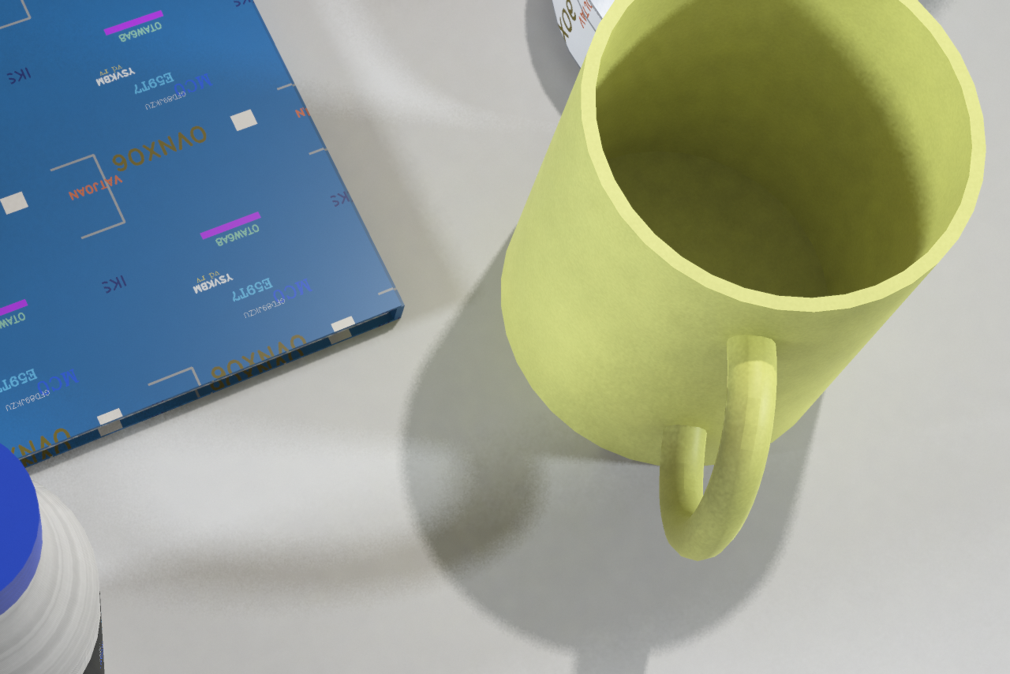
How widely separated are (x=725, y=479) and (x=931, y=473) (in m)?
0.112

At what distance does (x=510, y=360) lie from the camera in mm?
517

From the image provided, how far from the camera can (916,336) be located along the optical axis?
21.12 inches

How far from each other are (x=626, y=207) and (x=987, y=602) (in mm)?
157

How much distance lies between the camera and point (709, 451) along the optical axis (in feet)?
1.651

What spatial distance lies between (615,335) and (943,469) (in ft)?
0.364

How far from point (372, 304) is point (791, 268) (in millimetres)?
106

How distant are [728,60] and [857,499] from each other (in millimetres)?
111

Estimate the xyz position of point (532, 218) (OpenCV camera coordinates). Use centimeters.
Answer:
(0.6, -2.7, 48.2)

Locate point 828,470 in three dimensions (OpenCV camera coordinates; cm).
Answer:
(7.9, 3.2, 52.0)

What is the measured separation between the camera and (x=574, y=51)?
0.542m

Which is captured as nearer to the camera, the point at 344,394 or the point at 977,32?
the point at 344,394

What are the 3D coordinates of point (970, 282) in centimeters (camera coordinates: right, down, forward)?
(11.8, -1.4, 54.5)

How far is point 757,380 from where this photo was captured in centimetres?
42.8

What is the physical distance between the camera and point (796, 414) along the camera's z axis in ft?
1.643

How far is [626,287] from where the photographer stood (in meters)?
0.440

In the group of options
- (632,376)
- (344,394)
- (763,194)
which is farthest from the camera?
(763,194)

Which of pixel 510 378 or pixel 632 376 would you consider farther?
pixel 510 378

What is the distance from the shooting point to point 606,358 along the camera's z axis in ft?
1.545

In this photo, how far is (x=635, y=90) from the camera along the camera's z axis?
0.500 metres

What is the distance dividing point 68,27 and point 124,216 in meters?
0.052

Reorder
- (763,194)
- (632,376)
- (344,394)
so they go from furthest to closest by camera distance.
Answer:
(763,194), (344,394), (632,376)

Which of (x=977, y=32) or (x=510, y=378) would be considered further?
(x=977, y=32)
